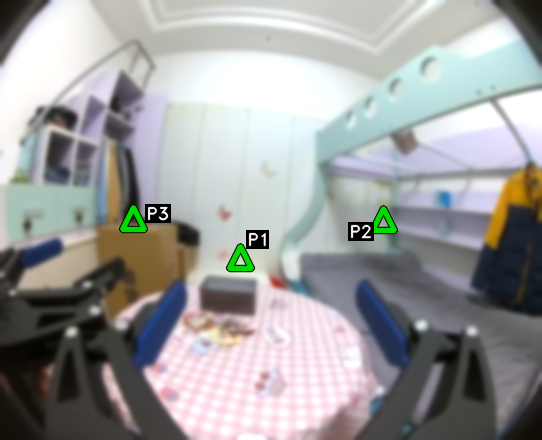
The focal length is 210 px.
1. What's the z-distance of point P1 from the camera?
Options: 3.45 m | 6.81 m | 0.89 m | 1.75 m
1.75 m
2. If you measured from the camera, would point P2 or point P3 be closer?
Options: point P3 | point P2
point P3
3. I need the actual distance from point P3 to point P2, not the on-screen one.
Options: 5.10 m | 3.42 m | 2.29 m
2.29 m
